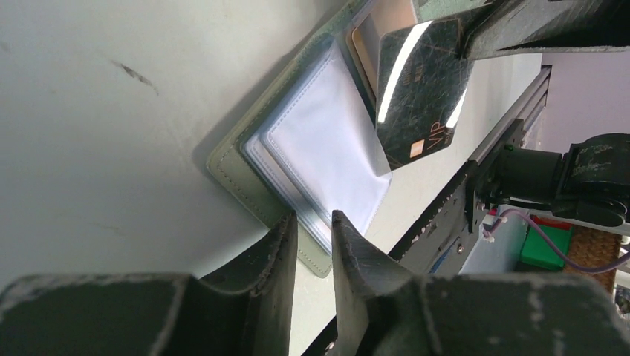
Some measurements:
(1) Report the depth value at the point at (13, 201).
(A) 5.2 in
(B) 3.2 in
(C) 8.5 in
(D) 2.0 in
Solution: (B) 3.2 in
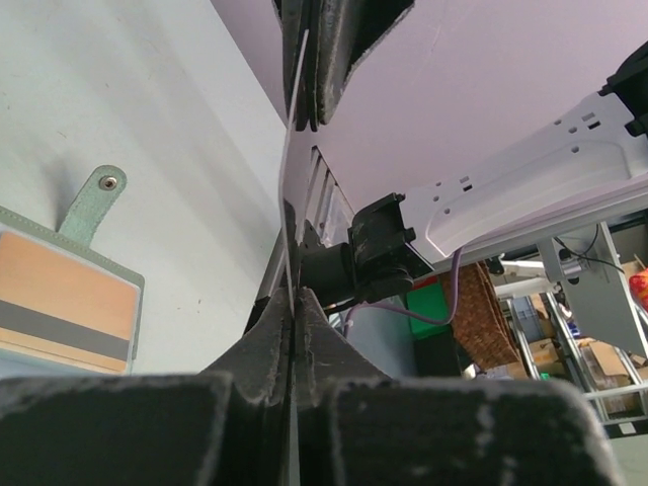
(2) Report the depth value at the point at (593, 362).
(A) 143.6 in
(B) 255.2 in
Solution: (A) 143.6 in
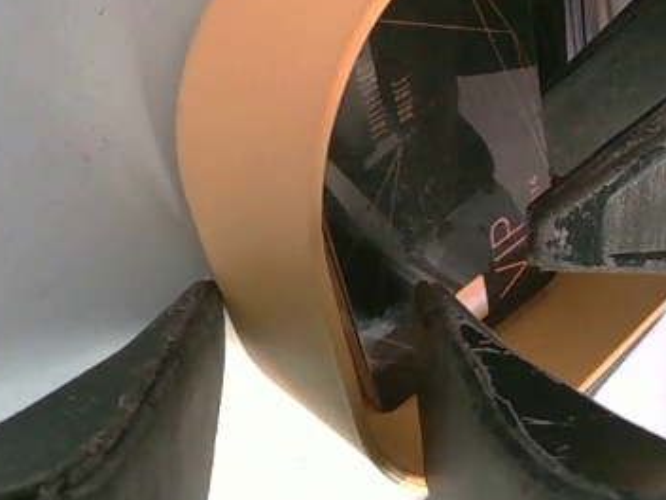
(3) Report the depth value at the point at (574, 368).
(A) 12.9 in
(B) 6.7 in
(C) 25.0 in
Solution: (B) 6.7 in
